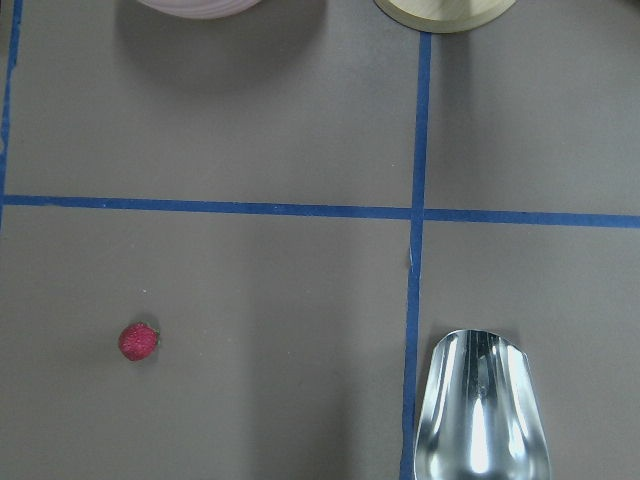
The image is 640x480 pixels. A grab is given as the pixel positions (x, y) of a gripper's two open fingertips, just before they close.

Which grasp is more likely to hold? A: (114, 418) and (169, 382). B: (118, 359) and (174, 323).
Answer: B

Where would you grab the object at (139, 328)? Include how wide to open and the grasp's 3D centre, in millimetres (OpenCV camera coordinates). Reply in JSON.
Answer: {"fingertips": [[120, 360], [168, 317]], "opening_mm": 59, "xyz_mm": [-157, 89, 410]}

